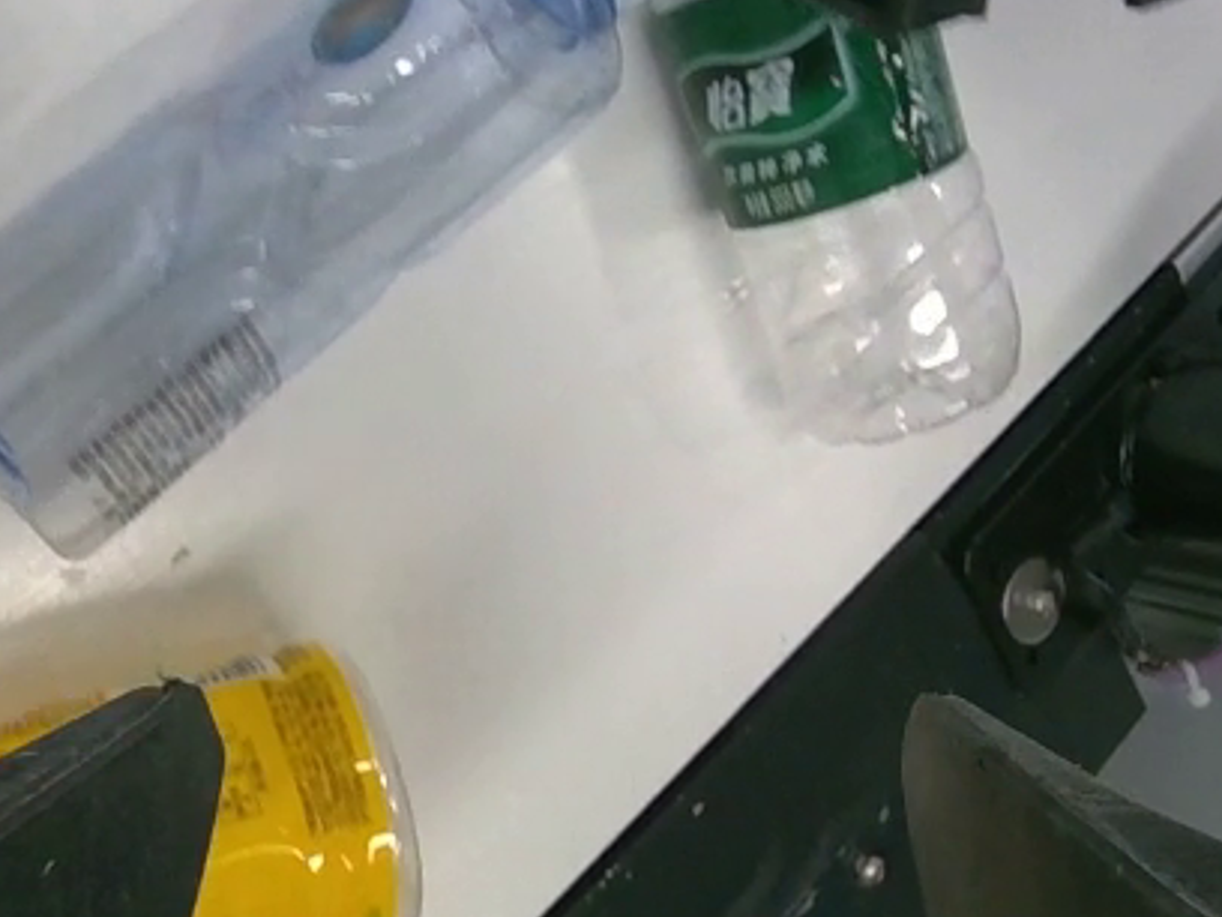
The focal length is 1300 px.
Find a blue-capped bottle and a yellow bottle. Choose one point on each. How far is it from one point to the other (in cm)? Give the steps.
Blue-capped bottle: pixel (184, 271), depth: about 24.2 cm
Yellow bottle: pixel (309, 891), depth: about 24.2 cm
Gap across the image: about 11.8 cm
Depth gap = 24.2 - 24.2 = 0.0 cm
Total distance = sqrt(gap across the image^2 + depth gap^2) = sqrt(11.8^2 + 0.0^2) = 11.8 cm
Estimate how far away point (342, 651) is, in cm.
31.5
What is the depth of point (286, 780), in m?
0.241
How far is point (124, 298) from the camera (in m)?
0.239
